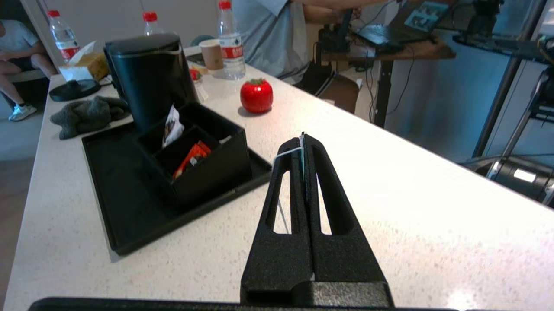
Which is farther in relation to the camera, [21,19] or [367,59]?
[21,19]

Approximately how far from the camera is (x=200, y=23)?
6.925ft

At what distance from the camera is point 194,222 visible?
1.267 ft

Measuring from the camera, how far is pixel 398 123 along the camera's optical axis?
5.921 ft

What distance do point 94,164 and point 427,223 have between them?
1.858 ft

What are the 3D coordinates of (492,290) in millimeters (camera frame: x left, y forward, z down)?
(-210, 276, 132)

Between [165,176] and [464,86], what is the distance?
1.522 metres

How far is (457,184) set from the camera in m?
0.399

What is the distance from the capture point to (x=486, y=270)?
0.960 feet

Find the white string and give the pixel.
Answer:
(284, 151)

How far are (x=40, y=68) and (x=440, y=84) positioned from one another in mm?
3664

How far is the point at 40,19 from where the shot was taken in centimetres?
188.0

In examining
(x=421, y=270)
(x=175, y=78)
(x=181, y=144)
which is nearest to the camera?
(x=421, y=270)

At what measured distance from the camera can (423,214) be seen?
1.190 ft

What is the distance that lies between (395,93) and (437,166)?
143.3cm

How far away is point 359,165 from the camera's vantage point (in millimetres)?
458

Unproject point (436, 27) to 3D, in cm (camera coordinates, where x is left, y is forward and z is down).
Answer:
(-67.4, 120.2, -55.6)

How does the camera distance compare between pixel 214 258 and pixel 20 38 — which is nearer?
pixel 214 258
